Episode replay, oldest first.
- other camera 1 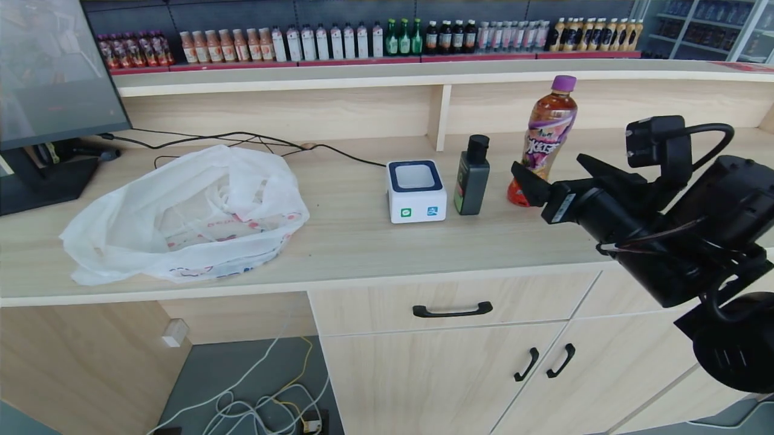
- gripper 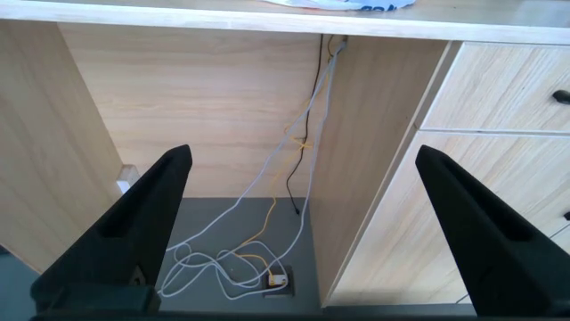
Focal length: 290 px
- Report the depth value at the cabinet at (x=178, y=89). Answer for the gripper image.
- 911 mm.
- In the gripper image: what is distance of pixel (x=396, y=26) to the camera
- 304 mm.
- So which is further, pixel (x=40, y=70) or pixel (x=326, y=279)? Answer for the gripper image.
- Pixel (x=326, y=279).
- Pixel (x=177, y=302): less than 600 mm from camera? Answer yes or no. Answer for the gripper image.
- No.
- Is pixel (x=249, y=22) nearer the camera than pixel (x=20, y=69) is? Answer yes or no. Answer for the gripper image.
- Yes.
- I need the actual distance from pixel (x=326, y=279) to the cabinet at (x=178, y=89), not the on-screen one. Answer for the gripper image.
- 744 mm.
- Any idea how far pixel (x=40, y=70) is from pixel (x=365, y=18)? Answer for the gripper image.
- 793 mm.
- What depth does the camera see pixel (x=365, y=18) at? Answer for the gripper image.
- 298 mm.
